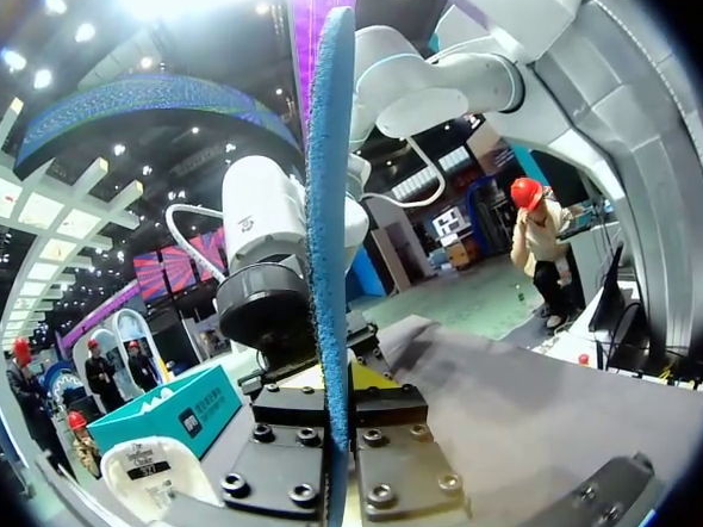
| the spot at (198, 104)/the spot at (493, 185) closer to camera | the spot at (198, 104) |
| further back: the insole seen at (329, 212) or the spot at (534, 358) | the spot at (534, 358) |
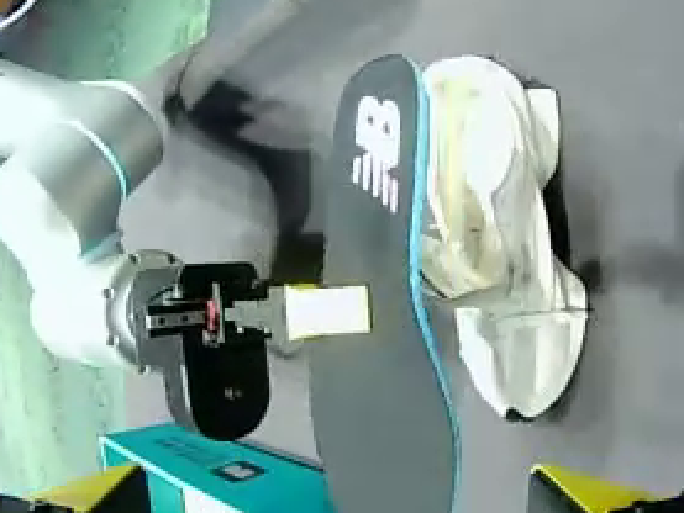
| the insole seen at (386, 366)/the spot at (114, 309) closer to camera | the insole seen at (386, 366) |
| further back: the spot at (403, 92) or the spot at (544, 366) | the spot at (544, 366) |
